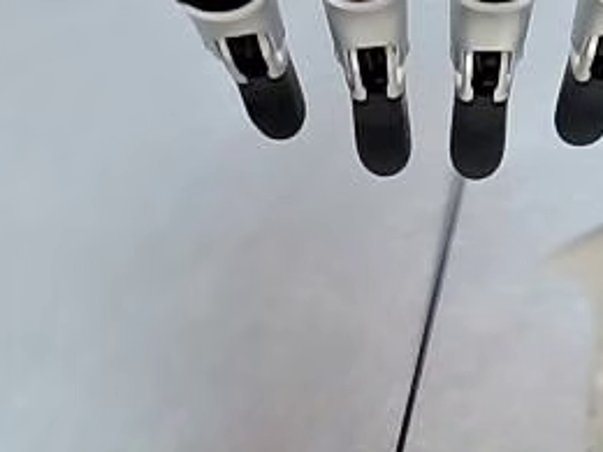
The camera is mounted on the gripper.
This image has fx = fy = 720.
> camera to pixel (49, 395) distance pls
The camera is 54.5 centimeters from pixel (49, 395).
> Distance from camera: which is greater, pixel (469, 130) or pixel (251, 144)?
I think pixel (251, 144).
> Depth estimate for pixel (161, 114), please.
54.8 centimeters from the camera.
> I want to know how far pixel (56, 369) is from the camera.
It's about 54.6 centimeters away.
